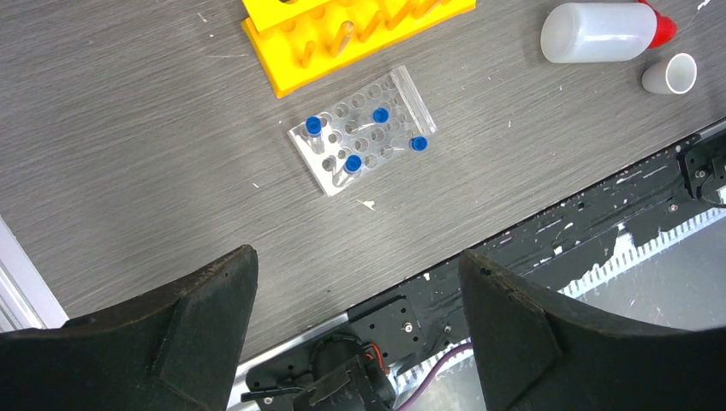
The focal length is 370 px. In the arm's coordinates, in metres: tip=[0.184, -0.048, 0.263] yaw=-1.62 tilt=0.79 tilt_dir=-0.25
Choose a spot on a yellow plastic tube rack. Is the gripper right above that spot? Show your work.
Yellow plastic tube rack: at (313, 36)
Where the gripper would land: (314, 200)
Offset right in the image: about 0.001 m
Offset up in the image: about 0.162 m
Image right, in the arm's axes = (cos(yaw), sin(yaw)) = (cos(-1.62), sin(-1.62)) = (-0.049, -0.999)
Image up, in the arm's axes = (-sin(yaw), cos(yaw)) = (0.999, -0.049)
Move = offset right * image right + offset up * image up = 0.001 * (-0.049, -0.999) + 0.162 * (0.999, -0.049) = (0.162, -0.009) m
Goal = tip + move = (0.184, -0.048) + (0.162, -0.009) = (0.346, -0.057) m
Length of the move = sqrt(0.162^2 + (-0.009)^2) = 0.162 m
Lined up (within 0.02 m)? 0.162 >= 0.02, so no
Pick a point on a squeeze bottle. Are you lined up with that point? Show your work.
Squeeze bottle: at (593, 32)
Where the gripper would land: (314, 200)
Offset right in the image: about 0.282 m
Offset up in the image: about 0.172 m
Image right, in the arm's axes = (cos(yaw), sin(yaw)) = (cos(-1.62), sin(-1.62)) = (-0.049, -0.999)
Image up, in the arm's axes = (-sin(yaw), cos(yaw)) = (0.999, -0.049)
Move = offset right * image right + offset up * image up = 0.282 * (-0.049, -0.999) + 0.172 * (0.999, -0.049) = (0.158, -0.290) m
Goal = tip + move = (0.184, -0.048) + (0.158, -0.290) = (0.342, -0.338) m
Length of the move = sqrt(0.158^2 + (-0.290)^2) = 0.330 m
Lined up (within 0.02 m)? 0.330 >= 0.02, so no
